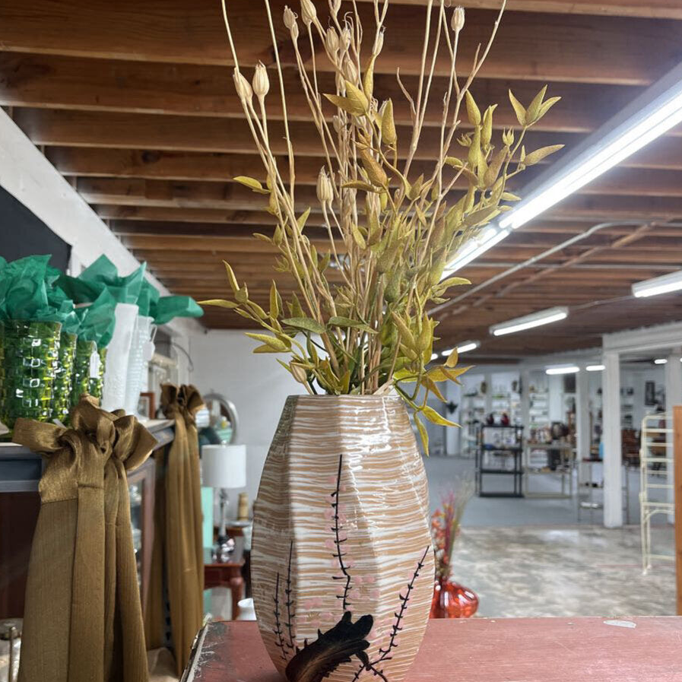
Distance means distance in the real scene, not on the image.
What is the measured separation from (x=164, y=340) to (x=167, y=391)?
20.3ft

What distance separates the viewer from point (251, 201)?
4.03 m

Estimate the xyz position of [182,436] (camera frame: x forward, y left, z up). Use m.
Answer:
(2.13, 0.47, -0.28)

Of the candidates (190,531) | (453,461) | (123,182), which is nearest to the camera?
(190,531)

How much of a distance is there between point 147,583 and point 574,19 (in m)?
2.31

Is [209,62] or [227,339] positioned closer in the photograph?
[209,62]

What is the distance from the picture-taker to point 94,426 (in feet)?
3.33

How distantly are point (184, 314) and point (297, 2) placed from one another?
1.12 metres

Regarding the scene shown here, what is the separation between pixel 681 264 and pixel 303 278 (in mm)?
6053

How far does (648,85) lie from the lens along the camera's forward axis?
2680 millimetres

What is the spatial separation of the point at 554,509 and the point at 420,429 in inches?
538

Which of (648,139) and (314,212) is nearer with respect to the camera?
(648,139)

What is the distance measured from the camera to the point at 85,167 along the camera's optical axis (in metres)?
3.46

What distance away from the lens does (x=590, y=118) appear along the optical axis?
3.00m

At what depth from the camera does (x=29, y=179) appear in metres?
2.87

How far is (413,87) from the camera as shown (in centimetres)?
295

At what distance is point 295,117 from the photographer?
2.60m

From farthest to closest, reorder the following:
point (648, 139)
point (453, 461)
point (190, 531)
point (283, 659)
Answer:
point (453, 461) > point (648, 139) > point (190, 531) > point (283, 659)

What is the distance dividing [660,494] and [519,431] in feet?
20.9

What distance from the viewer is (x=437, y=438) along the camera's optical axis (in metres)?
25.8

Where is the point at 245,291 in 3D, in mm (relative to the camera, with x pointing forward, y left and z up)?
(886, 117, 60)

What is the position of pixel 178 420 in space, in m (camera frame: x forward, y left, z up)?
(2.15, 0.48, -0.23)

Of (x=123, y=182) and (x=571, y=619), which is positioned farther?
(x=123, y=182)
